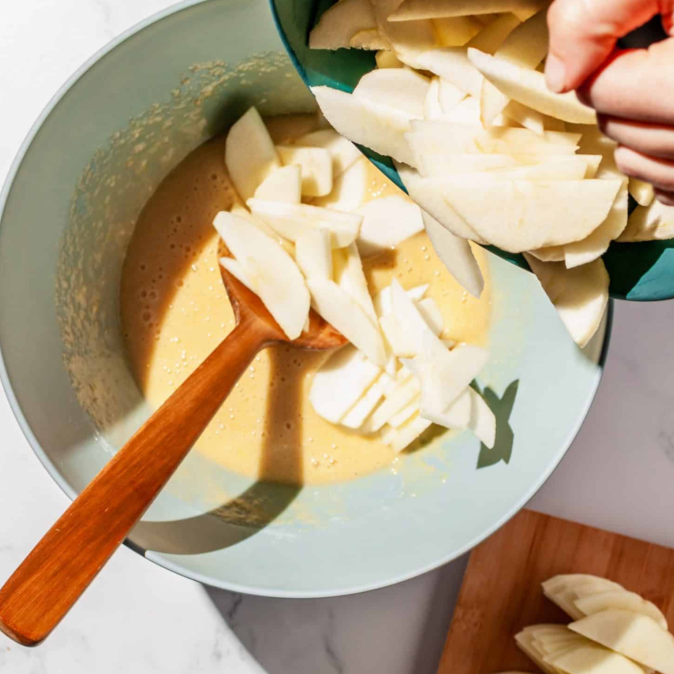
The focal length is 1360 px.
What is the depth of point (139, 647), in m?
0.708
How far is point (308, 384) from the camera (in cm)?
69.4
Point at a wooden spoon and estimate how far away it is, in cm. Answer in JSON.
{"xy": [137, 475], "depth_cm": 58.3}
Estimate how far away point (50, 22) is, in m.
0.692
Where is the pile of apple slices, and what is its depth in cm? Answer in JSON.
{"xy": [330, 278], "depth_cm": 66.4}
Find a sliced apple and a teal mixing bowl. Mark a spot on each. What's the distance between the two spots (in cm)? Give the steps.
Sliced apple: at (528, 207), depth ≈ 51.2 cm
Teal mixing bowl: at (103, 397), depth ≈ 65.4 cm
Offset in the image plane ≈ 19.7 cm
Depth offset = 65.4 - 51.2 = 14.2 cm
Straight-line distance = sqrt(offset in the image plane^2 + depth offset^2) = sqrt(19.7^2 + 14.2^2) = 24.3 cm
